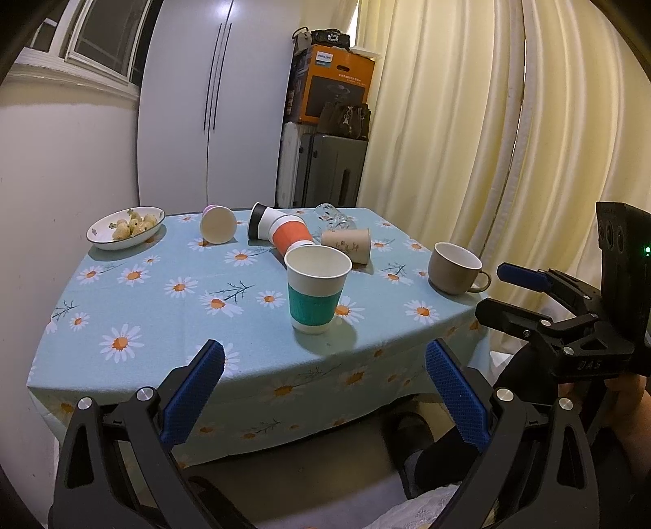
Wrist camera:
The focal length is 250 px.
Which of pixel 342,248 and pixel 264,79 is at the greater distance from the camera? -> Pixel 264,79.
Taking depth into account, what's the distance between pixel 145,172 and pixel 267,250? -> 1.46 metres.
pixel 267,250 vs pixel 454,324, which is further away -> Pixel 267,250.
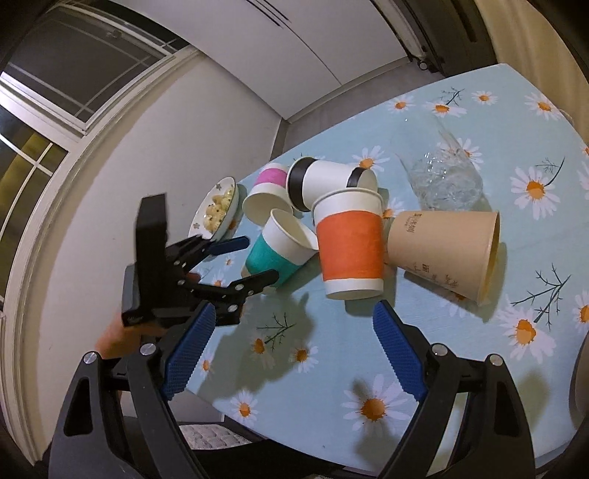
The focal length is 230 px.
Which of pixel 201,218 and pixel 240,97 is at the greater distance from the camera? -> Pixel 240,97.
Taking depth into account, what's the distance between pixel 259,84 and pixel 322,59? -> 0.46 metres.
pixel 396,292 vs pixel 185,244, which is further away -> Pixel 185,244.
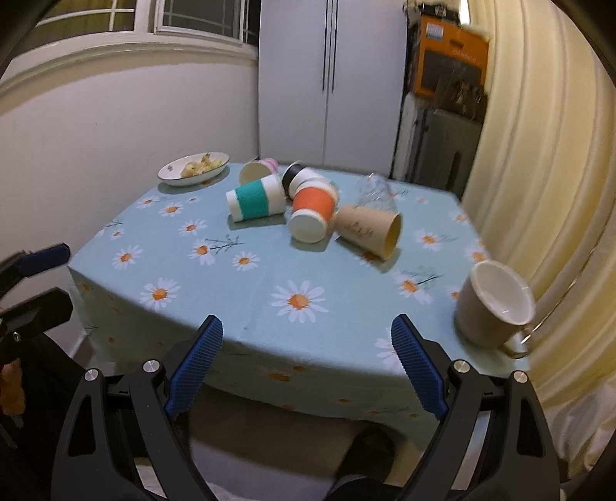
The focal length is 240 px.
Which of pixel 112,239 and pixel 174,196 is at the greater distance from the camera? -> Pixel 174,196.
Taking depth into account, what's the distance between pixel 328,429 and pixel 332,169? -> 1.63 metres.
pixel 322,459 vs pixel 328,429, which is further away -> Pixel 328,429.
